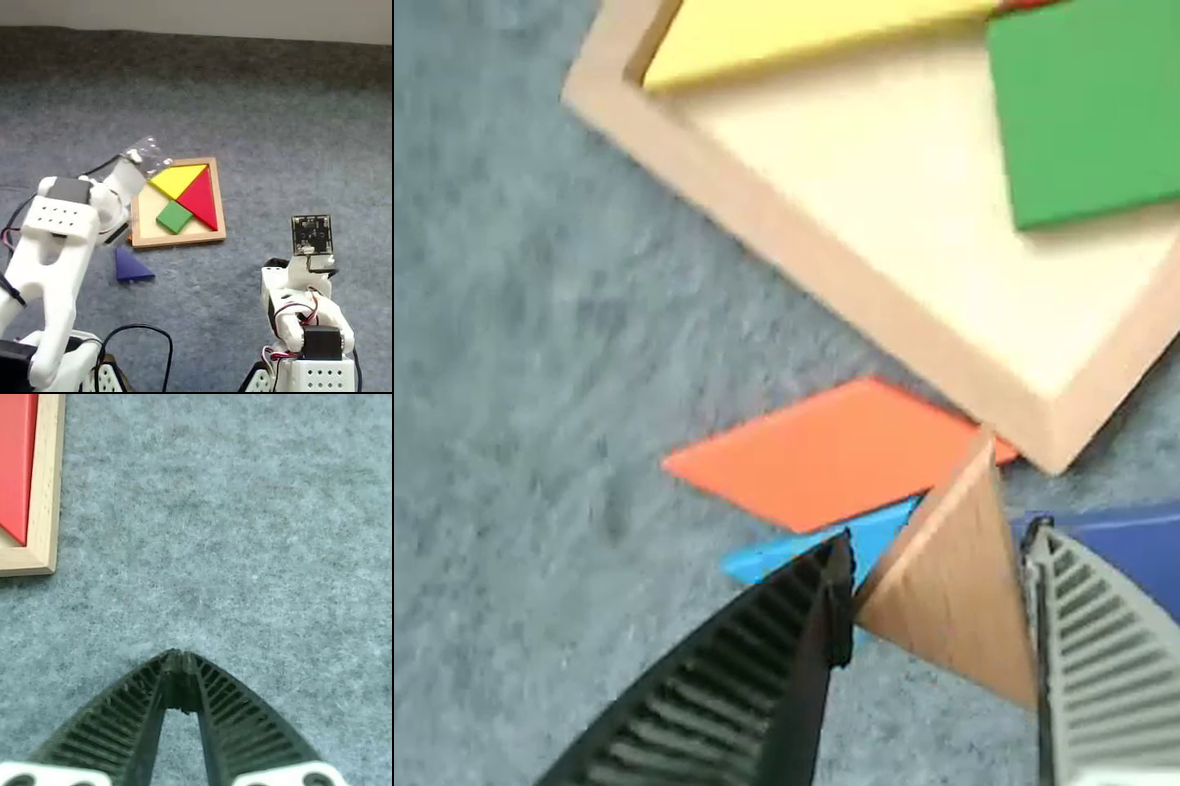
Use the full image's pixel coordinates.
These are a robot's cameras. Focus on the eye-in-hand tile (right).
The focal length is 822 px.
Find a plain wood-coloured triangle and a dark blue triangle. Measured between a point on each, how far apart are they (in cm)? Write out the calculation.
Plain wood-coloured triangle: pixel (954, 582), depth ≈ 11.8 cm
Dark blue triangle: pixel (1171, 547), depth ≈ 16.1 cm
Offset in the image plane ≈ 4.5 cm
Depth offset = 16.1 - 11.8 = 4.3 cm
Straight-line distance = √(offset in the image plane² + depth offset²) = √(4.5² + 4.3²) = 6.2 cm
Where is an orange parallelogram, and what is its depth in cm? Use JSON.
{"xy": [834, 455], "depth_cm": 16.7}
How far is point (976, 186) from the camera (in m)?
0.156
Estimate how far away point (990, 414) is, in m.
0.160
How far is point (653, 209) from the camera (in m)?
0.171
